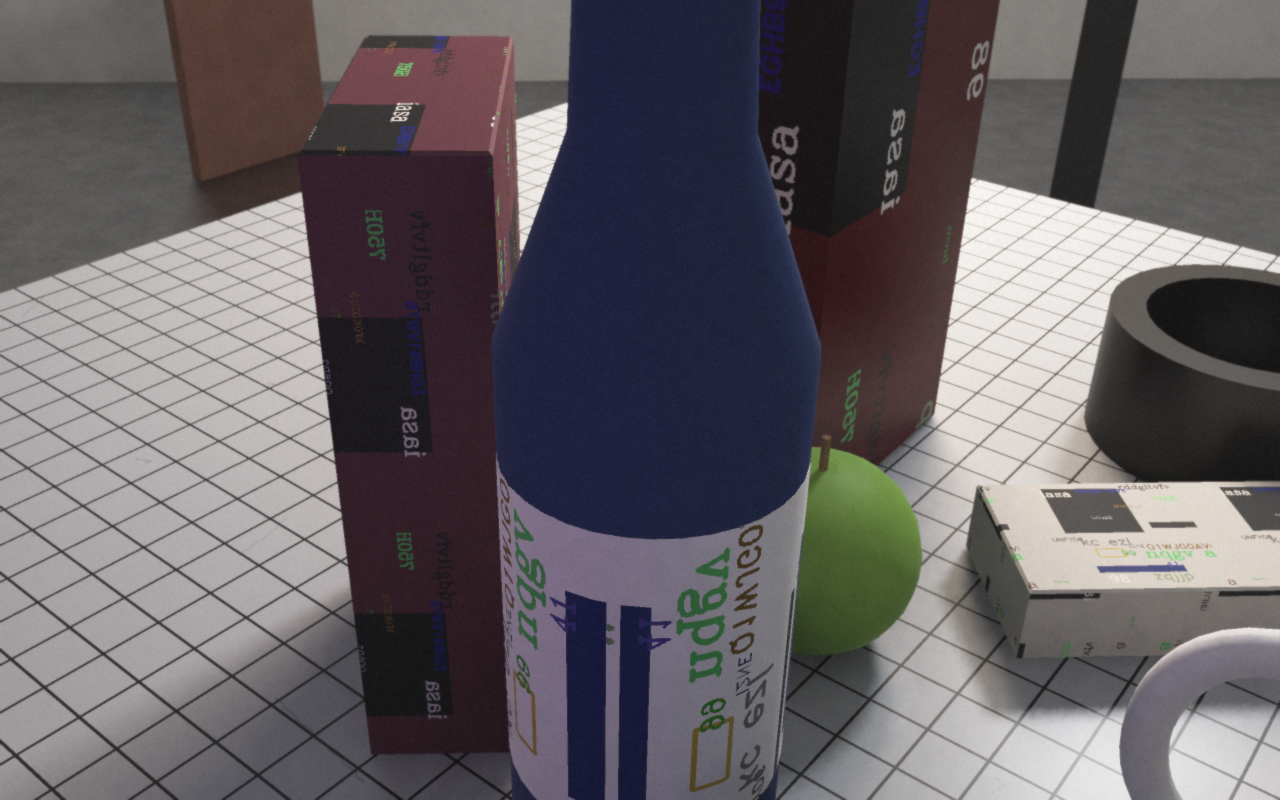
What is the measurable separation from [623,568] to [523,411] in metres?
0.033

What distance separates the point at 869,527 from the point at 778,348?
135mm

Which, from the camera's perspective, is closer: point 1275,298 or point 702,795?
point 702,795

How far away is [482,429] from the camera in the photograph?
277mm

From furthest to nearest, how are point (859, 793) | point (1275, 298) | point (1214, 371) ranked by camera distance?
point (1275, 298) → point (1214, 371) → point (859, 793)

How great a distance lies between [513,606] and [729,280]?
82mm

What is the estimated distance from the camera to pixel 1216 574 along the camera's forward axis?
0.357m

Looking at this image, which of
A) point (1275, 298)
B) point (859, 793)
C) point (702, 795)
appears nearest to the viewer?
point (702, 795)

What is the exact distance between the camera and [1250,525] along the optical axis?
378 millimetres

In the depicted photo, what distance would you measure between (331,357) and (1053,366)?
34.1cm

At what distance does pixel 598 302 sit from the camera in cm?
20.3

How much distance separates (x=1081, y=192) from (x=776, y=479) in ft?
8.186

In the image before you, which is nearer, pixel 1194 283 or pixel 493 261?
pixel 493 261

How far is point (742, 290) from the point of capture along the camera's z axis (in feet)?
0.672

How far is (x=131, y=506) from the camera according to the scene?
419 millimetres

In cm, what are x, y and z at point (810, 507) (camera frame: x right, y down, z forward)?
(4.5, 2.9, 33.4)

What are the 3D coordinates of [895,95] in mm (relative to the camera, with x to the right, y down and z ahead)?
(73, -87, 362)

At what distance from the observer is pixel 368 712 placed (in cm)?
31.7

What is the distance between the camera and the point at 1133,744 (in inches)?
10.51

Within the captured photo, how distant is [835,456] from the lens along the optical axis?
352mm

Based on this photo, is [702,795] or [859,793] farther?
[859,793]

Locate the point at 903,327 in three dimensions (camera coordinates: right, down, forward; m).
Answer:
(0.089, -0.024, 0.425)

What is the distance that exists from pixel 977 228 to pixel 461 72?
40.9 centimetres
